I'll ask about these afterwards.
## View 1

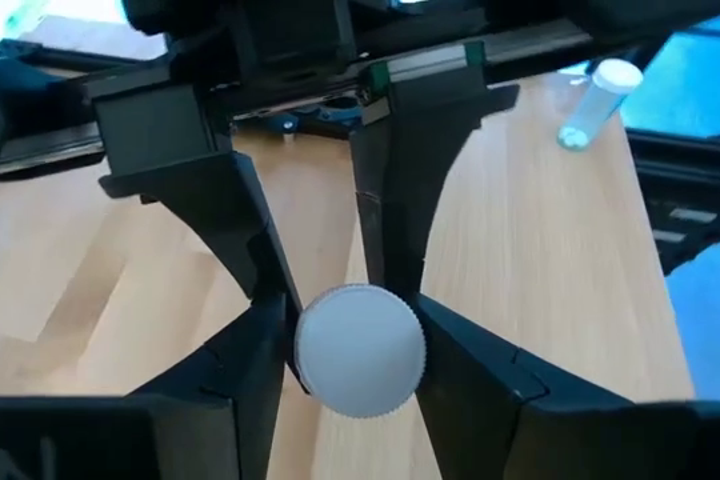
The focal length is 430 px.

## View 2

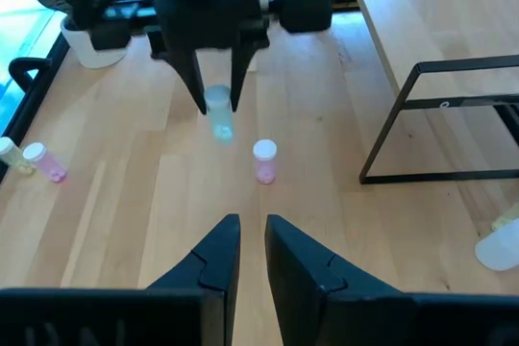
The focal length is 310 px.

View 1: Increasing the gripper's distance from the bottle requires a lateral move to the left.
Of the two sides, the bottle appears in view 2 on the left.
